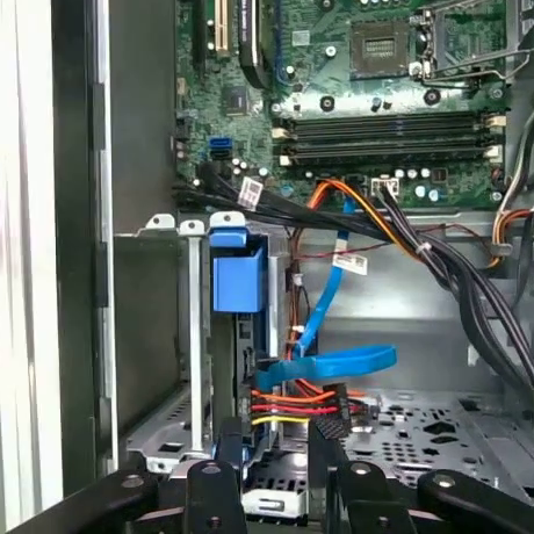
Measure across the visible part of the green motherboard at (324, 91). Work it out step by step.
Physical span: about 24.8 cm
Endpoints: (176, 89), (508, 94)
Apparent span = sqrt((508 - 176)^2 + (94 - 89)^2) = 332 px
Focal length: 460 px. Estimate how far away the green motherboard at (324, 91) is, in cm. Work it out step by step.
Distance from the camera = focal length * physical span / apparent span = 460 * 24.8 / 332 = 34.4 cm
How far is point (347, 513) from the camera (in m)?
0.093
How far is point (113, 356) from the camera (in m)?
0.226
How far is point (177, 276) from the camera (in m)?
0.385
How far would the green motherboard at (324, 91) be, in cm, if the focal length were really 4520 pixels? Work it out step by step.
Distance from the camera = focal length * physical span / apparent span = 4520 * 24.8 / 332 = 337.6 cm
